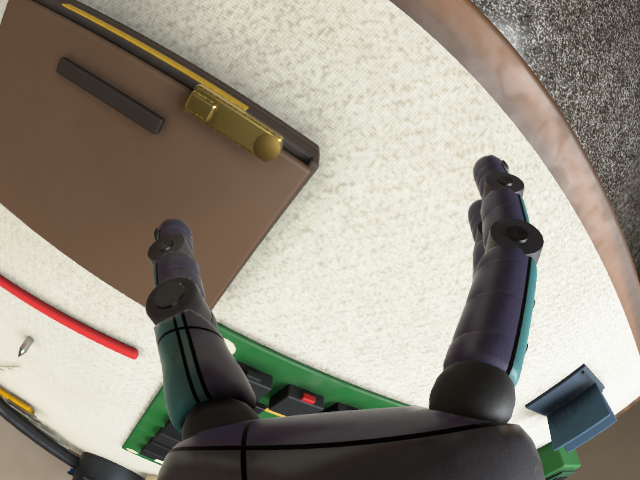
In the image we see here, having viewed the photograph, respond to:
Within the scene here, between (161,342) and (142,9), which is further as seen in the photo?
(142,9)

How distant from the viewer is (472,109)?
0.216 m

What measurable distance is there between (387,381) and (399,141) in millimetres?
314

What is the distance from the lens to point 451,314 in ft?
1.081

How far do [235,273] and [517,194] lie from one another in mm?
211

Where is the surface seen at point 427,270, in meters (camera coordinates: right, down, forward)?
(0.104, 0.029, 0.297)

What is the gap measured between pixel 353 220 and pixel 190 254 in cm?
19.7

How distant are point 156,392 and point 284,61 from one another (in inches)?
20.06

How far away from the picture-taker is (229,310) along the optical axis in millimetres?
330

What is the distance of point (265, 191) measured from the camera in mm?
204

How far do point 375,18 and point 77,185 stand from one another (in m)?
0.253

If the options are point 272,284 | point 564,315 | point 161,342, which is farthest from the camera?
point 564,315

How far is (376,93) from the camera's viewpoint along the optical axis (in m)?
0.214

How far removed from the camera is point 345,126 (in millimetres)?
228

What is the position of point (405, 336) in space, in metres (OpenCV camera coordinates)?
(0.098, 0.110, 0.348)

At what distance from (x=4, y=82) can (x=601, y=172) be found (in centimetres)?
165.6

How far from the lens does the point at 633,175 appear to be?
3.110 ft

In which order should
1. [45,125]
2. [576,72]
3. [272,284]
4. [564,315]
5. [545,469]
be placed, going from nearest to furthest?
[45,125] < [272,284] < [564,315] < [545,469] < [576,72]

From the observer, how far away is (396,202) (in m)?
0.261

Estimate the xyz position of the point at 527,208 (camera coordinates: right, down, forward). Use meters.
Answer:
(0.196, -0.030, 0.259)

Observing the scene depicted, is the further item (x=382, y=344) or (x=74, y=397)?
(x=74, y=397)

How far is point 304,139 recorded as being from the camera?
0.226 m

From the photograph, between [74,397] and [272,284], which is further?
[74,397]
